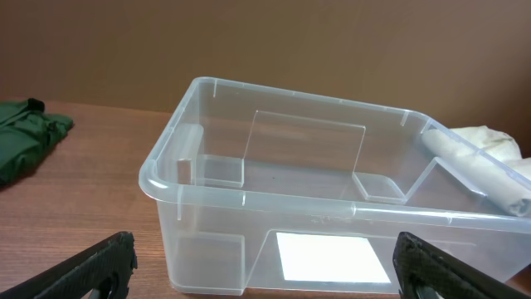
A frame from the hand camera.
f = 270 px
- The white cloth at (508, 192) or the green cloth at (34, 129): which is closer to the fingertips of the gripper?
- The white cloth.
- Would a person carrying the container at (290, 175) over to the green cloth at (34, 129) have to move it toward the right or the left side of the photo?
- Left.
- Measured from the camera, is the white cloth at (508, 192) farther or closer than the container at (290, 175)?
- Closer.
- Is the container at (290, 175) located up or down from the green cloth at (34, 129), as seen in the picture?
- Down.
